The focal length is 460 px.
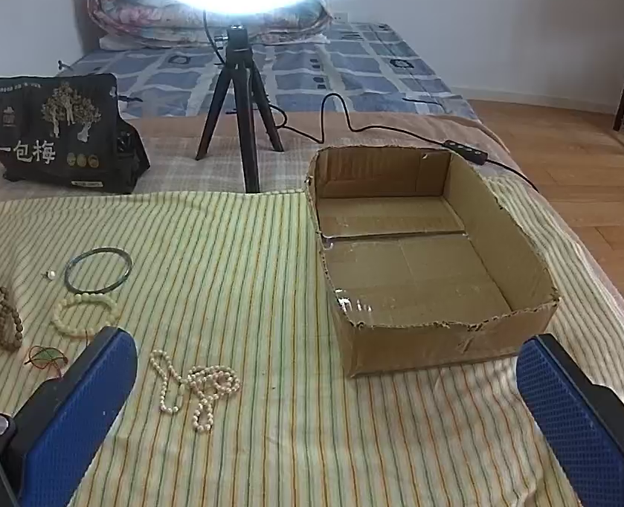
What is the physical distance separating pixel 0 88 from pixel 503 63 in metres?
1.870

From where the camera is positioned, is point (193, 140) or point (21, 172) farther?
point (193, 140)

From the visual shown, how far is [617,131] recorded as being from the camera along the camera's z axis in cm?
166.2

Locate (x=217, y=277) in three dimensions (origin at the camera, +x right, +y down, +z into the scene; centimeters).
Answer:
(-8.6, 2.3, 41.4)

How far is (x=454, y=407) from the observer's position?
30.5 centimetres

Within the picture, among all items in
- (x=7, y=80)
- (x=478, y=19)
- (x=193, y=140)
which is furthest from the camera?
(x=478, y=19)

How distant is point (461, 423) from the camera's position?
0.964 ft

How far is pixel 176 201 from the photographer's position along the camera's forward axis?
0.508 m

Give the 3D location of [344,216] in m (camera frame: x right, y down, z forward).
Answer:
(0.035, -0.039, 0.488)

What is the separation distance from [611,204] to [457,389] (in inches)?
46.81

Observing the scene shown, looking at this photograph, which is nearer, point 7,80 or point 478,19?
point 7,80

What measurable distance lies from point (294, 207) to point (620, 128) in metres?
1.901

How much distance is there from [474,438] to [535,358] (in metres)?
0.224

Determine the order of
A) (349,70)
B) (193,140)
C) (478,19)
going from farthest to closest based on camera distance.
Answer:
(478,19)
(349,70)
(193,140)

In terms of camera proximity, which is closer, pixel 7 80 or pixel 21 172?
pixel 7 80

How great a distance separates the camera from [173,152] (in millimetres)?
621

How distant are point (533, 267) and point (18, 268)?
485 mm

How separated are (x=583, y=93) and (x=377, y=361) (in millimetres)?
2099

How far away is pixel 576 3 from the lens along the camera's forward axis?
5.034ft

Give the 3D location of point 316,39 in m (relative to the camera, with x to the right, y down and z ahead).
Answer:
(0.011, -0.634, 1.262)

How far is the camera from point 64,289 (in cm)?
39.0

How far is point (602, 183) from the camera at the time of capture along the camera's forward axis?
4.157 feet

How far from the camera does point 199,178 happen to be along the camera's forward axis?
0.566m
